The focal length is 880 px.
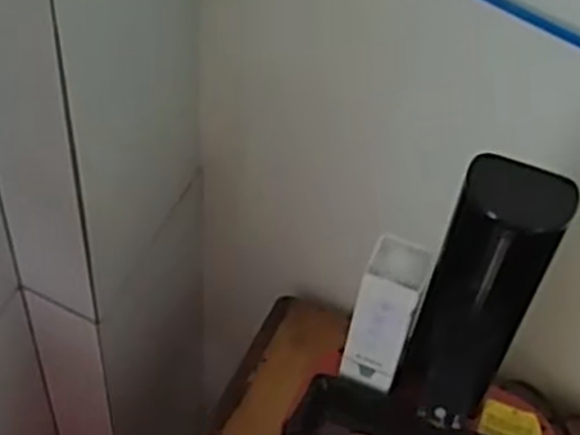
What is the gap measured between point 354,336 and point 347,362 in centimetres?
4.0

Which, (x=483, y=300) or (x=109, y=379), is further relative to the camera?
(x=109, y=379)

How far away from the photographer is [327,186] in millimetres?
945

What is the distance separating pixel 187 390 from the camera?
115.2 centimetres

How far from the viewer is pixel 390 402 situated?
2.440ft

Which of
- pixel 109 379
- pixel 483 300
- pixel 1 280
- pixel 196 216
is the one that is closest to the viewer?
pixel 483 300

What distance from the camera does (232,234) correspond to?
1039 millimetres

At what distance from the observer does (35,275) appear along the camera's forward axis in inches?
33.61

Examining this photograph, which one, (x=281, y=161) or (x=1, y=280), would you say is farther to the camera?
(x=281, y=161)

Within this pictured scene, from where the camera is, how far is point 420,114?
2.710 ft

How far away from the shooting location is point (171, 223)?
94.8 centimetres

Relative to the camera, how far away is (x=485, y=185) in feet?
1.875

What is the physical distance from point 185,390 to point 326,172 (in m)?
0.387

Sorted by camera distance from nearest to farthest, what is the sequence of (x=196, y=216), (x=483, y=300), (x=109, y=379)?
(x=483, y=300)
(x=109, y=379)
(x=196, y=216)

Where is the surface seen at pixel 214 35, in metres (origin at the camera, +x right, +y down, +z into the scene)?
(-0.076, -0.184, 0.881)

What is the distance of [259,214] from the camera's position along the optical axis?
1.000 meters

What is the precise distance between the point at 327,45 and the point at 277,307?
0.308 metres

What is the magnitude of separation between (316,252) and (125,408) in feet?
0.891

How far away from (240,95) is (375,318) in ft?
1.116

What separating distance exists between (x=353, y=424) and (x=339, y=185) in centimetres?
28.7

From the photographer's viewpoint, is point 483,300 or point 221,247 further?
point 221,247

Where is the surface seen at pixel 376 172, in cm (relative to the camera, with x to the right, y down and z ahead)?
(8.8, -4.6, 89.6)

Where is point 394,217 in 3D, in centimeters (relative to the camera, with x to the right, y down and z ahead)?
(10.7, 0.0, 90.3)
